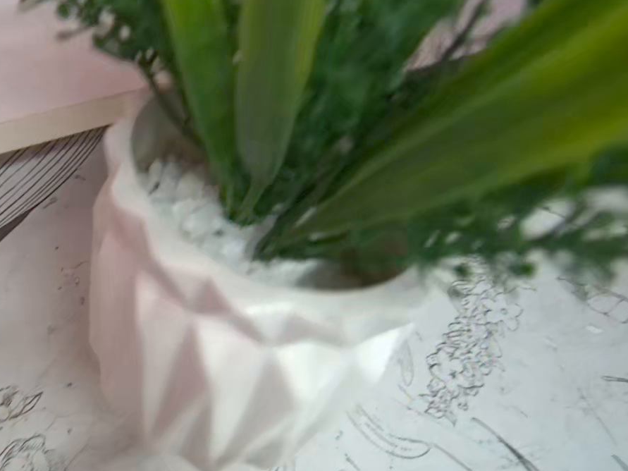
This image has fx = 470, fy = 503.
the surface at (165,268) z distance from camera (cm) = 9.3
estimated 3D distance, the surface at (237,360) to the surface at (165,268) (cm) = 2.5
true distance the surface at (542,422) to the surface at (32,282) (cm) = 24.3
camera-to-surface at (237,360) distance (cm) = 10.2
